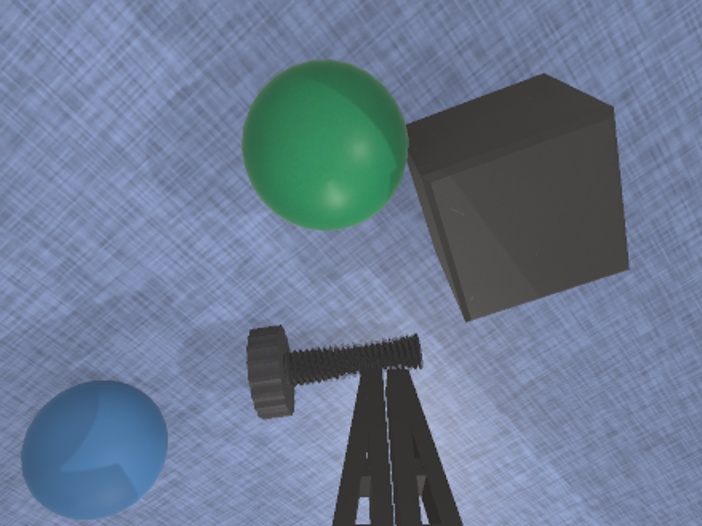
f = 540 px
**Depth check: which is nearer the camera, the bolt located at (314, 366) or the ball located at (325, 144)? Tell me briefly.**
The ball is closer.

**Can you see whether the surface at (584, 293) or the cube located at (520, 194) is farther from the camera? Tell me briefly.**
The surface at (584, 293), it's more distant.

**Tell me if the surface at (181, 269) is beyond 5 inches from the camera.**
Yep.

